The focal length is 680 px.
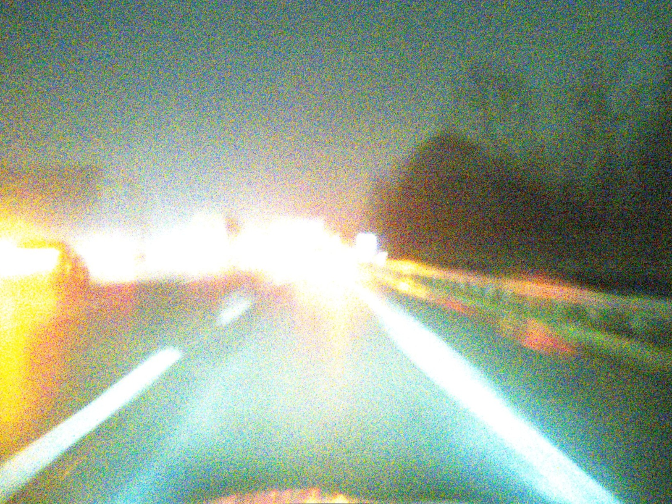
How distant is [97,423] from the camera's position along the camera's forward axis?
19.7 ft

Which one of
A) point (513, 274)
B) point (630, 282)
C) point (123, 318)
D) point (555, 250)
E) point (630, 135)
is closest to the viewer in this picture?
point (123, 318)

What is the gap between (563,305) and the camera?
56.2 ft

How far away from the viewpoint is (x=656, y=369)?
381 inches

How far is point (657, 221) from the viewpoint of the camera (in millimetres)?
16788

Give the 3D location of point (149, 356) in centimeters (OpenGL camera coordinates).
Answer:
(-260, -140, -946)

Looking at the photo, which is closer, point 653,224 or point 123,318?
point 123,318

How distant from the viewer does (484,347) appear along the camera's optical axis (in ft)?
34.6

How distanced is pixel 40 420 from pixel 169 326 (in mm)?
6929

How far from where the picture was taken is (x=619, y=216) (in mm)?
19763

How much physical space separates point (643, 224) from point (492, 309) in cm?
417

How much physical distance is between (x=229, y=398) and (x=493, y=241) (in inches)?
1046

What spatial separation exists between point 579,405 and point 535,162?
1927 centimetres

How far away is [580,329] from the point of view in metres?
12.4

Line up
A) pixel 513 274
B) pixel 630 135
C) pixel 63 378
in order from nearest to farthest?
pixel 63 378 < pixel 630 135 < pixel 513 274

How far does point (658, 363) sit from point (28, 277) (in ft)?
57.6

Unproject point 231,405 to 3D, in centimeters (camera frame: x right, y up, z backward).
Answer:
(-102, -143, -661)

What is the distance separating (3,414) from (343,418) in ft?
10.1

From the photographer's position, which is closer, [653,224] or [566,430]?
[566,430]

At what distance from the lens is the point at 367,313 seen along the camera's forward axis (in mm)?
16305

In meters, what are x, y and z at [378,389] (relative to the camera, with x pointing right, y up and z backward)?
(0.46, -1.43, -7.37)

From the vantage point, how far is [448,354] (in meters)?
9.74

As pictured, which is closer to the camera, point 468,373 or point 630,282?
point 468,373
